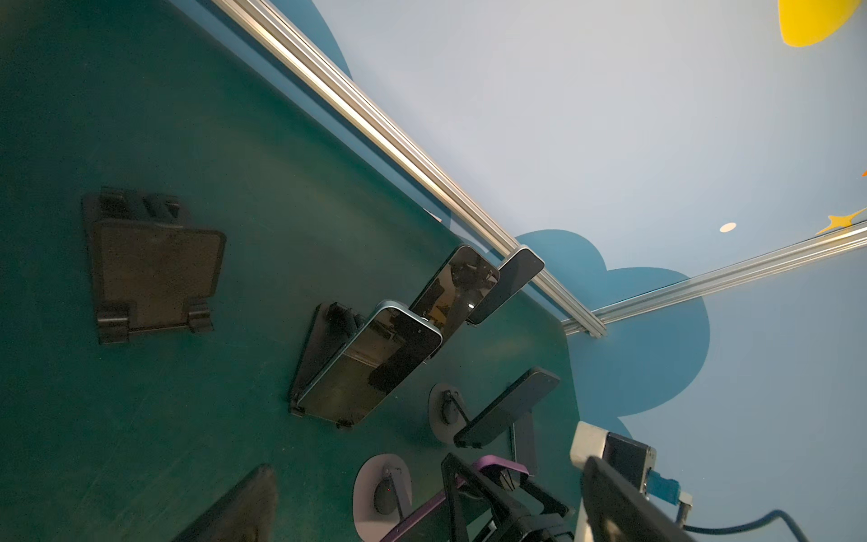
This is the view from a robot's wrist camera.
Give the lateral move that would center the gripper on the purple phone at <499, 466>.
Roughly 6.6 centimetres right for the purple phone at <499, 466>.
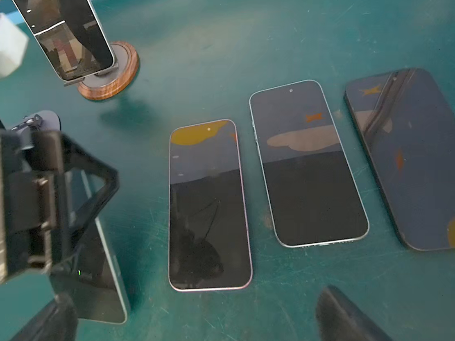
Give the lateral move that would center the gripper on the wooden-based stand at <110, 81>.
Roughly 10.0 centimetres left for the wooden-based stand at <110, 81>.
